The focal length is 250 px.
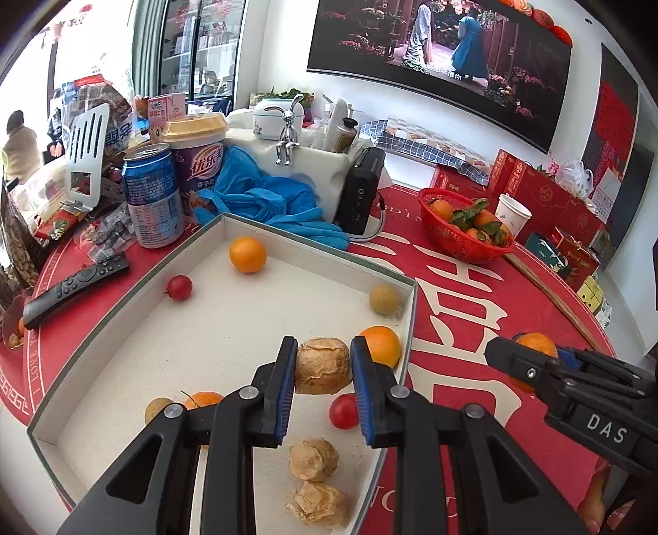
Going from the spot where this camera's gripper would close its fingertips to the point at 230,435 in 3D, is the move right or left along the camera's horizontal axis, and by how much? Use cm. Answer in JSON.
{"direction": "left", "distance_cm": 2.5}

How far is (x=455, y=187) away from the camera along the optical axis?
3.900ft

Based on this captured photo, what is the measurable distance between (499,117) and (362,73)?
1004 millimetres

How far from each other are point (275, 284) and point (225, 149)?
185 mm

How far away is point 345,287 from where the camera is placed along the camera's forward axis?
0.243 metres

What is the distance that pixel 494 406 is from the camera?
0.167 metres

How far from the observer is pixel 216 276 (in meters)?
0.226

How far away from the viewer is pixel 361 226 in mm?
304

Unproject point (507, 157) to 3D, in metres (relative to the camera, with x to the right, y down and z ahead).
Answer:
(1.081, -0.725, 1.051)

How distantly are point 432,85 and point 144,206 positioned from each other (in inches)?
71.78

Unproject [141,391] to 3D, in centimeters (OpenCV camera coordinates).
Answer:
(-13.0, 8.0, 13.5)

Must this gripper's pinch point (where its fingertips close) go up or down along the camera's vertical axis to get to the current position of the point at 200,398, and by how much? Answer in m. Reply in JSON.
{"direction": "down", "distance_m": 0.032}

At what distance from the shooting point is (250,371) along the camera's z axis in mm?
167

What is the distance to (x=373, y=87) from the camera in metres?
1.371

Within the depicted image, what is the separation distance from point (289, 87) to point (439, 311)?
2.010 metres

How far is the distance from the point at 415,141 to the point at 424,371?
1478mm

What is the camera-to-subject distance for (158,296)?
0.188m

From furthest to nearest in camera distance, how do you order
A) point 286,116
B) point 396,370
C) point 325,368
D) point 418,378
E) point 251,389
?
point 286,116 → point 418,378 → point 396,370 → point 325,368 → point 251,389

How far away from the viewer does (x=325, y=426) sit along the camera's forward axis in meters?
0.147

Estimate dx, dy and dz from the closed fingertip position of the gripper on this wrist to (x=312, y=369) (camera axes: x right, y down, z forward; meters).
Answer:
(-0.004, 0.002, -0.028)

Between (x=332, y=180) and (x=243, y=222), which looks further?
(x=332, y=180)

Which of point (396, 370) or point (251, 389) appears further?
point (396, 370)

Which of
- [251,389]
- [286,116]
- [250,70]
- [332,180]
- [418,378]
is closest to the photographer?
[251,389]

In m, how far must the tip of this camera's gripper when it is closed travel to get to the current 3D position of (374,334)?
0.056

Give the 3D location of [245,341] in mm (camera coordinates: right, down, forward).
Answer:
(-59, 46, 184)

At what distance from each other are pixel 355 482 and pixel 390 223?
1.085ft

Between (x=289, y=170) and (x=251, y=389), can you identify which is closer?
(x=251, y=389)
